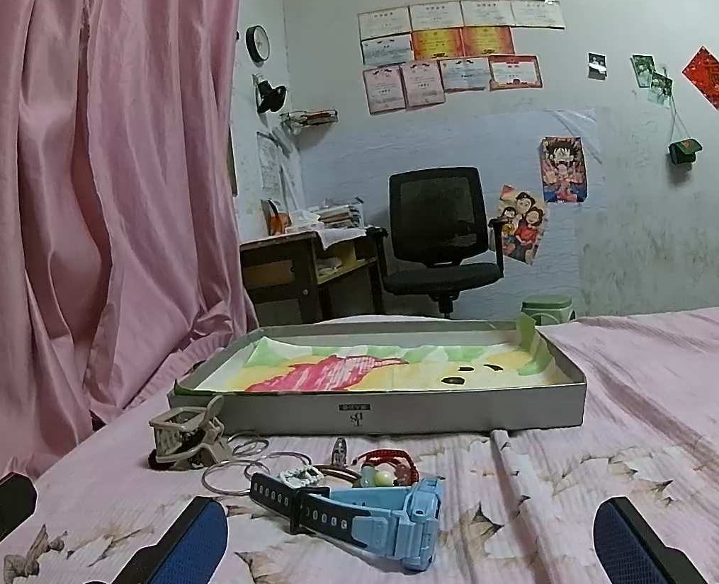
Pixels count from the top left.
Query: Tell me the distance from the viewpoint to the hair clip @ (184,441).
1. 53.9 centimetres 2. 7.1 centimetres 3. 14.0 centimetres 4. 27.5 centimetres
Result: 4
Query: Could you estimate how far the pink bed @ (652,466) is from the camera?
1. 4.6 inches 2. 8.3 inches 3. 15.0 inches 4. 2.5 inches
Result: 2
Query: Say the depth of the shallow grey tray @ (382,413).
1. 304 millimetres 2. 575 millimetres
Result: 1
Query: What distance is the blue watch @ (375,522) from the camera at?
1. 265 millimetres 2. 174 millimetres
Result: 2
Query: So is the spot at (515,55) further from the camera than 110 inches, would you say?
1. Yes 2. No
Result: 2
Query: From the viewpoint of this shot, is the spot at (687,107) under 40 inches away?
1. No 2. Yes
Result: 1
